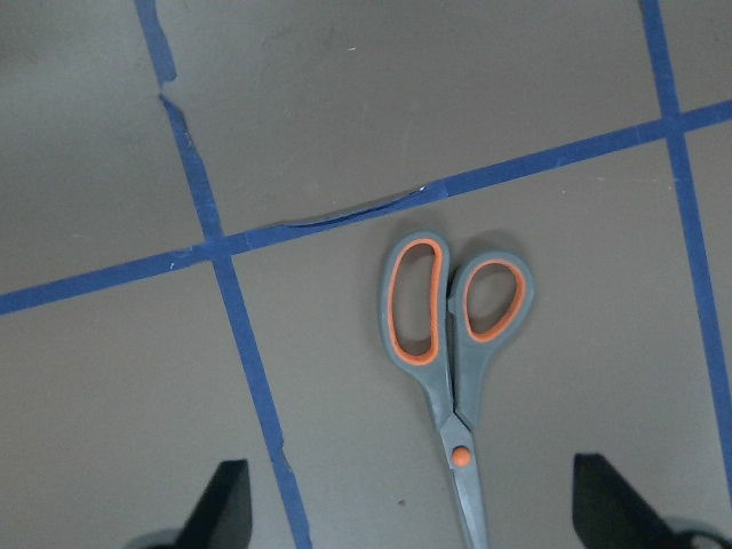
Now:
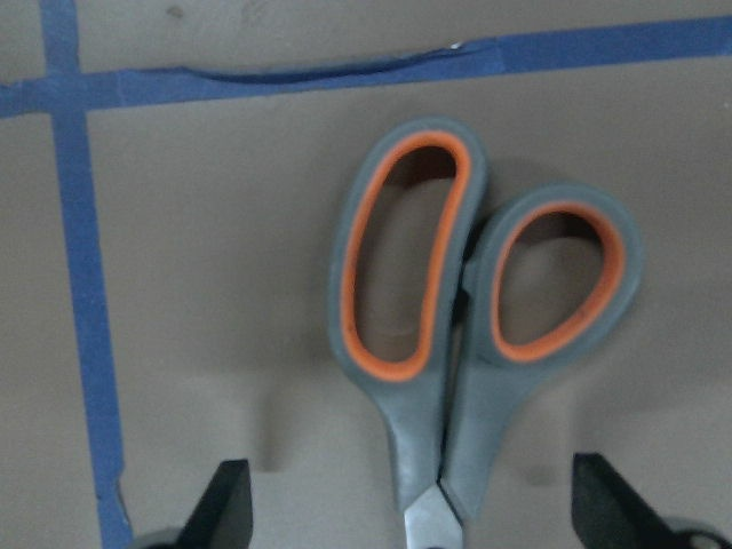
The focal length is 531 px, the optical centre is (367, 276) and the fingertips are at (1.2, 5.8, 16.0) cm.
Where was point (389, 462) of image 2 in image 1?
[427, 407]
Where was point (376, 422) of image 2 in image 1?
[416, 388]
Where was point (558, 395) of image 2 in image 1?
[507, 354]
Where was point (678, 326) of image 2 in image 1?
[559, 309]
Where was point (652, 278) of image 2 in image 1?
[540, 289]
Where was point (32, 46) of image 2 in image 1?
[195, 227]
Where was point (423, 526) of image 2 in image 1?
[450, 436]
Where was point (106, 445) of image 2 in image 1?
[272, 431]
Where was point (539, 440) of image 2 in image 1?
[501, 379]
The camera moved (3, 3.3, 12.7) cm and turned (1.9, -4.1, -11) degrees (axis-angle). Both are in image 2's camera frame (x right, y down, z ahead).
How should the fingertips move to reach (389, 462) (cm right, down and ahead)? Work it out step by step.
Same point in image 1: (427, 407)
Lens distortion: small
Without the rotation = (427, 407) rotated by (-1.9, 4.1, 11) degrees = (438, 440)
Parallax in x = 438 - 389 = 49 px
Pixels from centre = 438 - 367 = 71 px
Depth = (focal length × move right - pixels from centre × move ahead) / parallax = (531 × 3 - 71 × 12.7) / 49 = (1593 - 901.7) / 49 = 691.3 / 49 = 14.1 cm
Right of the camera = (x - centre x) × depth / focal length = (389 - 367) × 14.1 / 531 = 0.6 cm
Down from the camera = (y - centre y) × depth / focal length = (462 - 276) × 14.1 / 531 = 4.9 cm
From the fingertips = (right, down, depth) - fingertips = (0.6, 4.9, 14.1) - (1.2, 5.8, 16.0) = (-0.6, -0.9, -1.9) cm
Between the fingers? maybe
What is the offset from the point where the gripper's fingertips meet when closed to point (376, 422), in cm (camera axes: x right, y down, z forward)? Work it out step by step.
Same point in image 1: (416, 388)
Lens distortion: small
Without the rotation = (416, 388) rotated by (-1.9, 4.1, 11) degrees = (431, 418)
Parallax in x = 431 - 376 = 55 px
Pixels from centre = 431 - 367 = 64 px
Depth = (focal length × move right - pixels from centre × move ahead) / parallax = (531 × 3 - 64 × 12.7) / 55 = (1593 - 812.8) / 55 = 780.2 / 55 = 14.2 cm
Right of the camera = (x - centre x) × depth / focal length = (376 - 367) × 14.2 / 531 = 0.2 cm
Down from the camera = (y - centre y) × depth / focal length = (422 - 276) × 14.2 / 531 = 3.9 cm
From the fingertips = (right, down, depth) - fingertips = (0.2, 3.9, 14.2) - (1.2, 5.8, 16.0) = (-1.0, -1.9, -1.8) cm
Between the fingers? no
